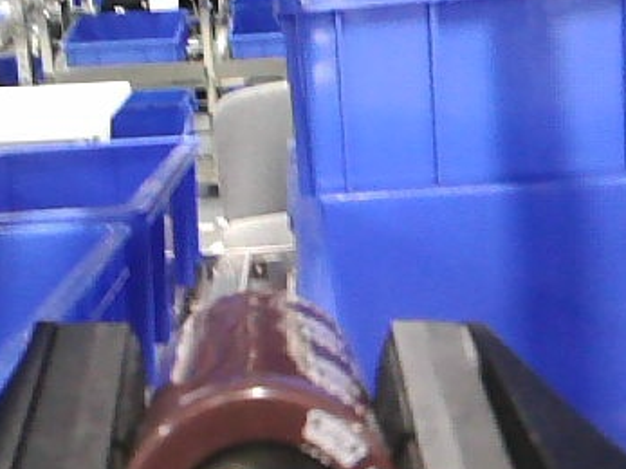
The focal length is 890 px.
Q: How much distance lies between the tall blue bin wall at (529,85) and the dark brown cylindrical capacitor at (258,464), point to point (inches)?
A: They're about 21.7 inches apart.
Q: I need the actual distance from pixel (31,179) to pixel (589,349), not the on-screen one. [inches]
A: About 27.4 inches.
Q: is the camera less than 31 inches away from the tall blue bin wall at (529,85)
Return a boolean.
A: true
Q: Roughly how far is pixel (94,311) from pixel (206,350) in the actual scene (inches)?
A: About 17.2 inches, straight-line.
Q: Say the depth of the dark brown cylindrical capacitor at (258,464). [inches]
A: About 3.8 inches.
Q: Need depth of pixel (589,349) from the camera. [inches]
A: It's about 24.7 inches away.
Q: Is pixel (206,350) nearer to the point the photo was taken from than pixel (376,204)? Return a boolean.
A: true
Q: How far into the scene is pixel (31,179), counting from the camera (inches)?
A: Approximately 41.8 inches.
